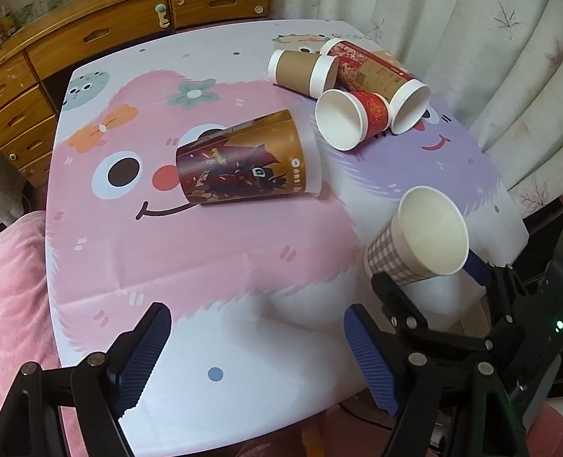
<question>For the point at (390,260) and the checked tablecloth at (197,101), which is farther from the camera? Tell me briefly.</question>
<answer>I don't see any checked tablecloth in this image.</answer>
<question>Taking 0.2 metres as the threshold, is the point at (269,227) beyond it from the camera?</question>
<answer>yes</answer>
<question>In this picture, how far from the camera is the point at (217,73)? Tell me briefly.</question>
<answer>About 0.47 metres.</answer>
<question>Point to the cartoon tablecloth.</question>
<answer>(180,252)</answer>
